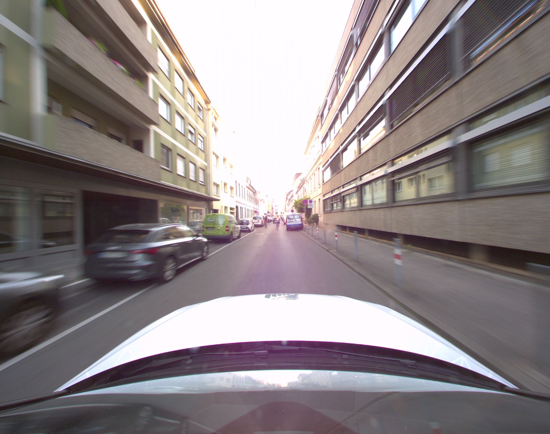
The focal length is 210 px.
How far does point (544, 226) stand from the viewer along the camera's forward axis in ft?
12.0

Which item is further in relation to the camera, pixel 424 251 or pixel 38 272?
pixel 424 251

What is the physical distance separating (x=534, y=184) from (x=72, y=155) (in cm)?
1143

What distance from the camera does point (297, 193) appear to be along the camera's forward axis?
56279 mm

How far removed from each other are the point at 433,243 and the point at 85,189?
12028 mm

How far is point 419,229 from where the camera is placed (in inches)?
276

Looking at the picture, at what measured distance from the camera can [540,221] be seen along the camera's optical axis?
146 inches

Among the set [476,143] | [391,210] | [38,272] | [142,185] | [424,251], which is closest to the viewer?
[38,272]

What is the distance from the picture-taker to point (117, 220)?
12.3 metres

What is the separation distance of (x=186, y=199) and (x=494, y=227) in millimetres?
15486

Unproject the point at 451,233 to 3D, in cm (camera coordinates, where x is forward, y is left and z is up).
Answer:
(570, -477, -49)

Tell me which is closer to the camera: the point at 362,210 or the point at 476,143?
the point at 476,143

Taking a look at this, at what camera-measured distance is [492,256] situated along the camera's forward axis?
16.3ft

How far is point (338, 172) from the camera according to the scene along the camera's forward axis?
1649 centimetres

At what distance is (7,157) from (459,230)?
38.2 feet

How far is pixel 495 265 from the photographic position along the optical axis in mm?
4874

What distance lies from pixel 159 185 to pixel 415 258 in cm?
1091

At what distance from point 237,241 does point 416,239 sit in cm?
961

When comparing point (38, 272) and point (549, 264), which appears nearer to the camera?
point (38, 272)

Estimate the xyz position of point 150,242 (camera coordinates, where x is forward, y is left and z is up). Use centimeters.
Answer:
(460, 287, -59)

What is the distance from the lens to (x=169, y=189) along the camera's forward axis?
11.3 meters

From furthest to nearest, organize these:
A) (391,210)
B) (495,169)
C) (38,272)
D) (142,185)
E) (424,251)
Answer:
(495,169)
(142,185)
(391,210)
(424,251)
(38,272)

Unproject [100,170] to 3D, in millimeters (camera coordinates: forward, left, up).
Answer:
(6659, 5766, 1458)
